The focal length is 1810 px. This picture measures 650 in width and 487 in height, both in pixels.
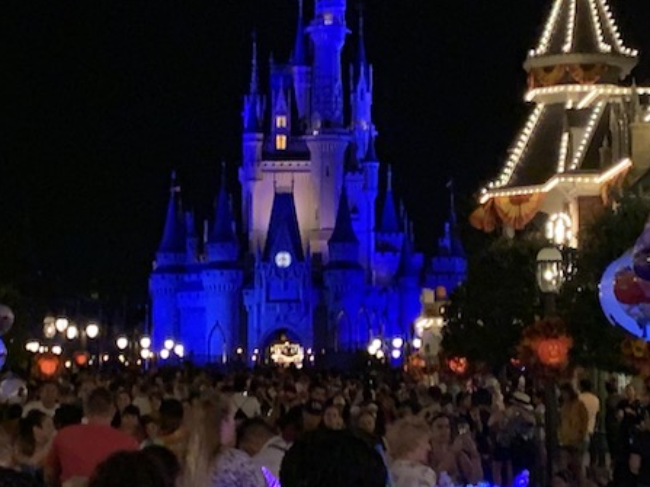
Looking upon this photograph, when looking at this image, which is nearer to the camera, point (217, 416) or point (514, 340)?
point (217, 416)

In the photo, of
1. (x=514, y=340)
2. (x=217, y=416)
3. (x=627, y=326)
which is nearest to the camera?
(x=217, y=416)

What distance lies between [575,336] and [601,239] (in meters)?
2.07

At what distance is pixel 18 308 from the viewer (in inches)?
2659

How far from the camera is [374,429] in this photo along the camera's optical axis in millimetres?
16799

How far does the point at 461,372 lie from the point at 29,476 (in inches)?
1623

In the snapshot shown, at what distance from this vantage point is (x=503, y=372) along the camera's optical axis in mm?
44781

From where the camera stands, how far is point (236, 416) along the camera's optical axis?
47.9ft

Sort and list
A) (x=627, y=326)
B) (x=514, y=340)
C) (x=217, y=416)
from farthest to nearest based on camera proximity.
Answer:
(x=514, y=340) → (x=627, y=326) → (x=217, y=416)

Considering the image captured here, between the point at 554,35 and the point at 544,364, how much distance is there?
3329cm

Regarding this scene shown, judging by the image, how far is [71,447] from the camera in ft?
33.2

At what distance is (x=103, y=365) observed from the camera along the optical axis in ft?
236

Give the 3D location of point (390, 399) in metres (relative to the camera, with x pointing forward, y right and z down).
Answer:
(25.69, 0.93, 2.21)

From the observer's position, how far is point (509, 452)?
19.6 m

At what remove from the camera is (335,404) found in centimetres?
2002

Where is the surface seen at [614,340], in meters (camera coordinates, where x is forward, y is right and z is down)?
(31.08, 4.97, 1.67)

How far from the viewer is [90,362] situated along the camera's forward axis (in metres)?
72.2

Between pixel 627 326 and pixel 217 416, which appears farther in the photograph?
pixel 627 326

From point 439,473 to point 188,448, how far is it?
339 cm

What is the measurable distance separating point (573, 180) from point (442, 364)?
270 inches

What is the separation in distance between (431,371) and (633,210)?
29312 millimetres

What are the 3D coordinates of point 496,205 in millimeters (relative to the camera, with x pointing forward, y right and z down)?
(57579, 5472, -1207)
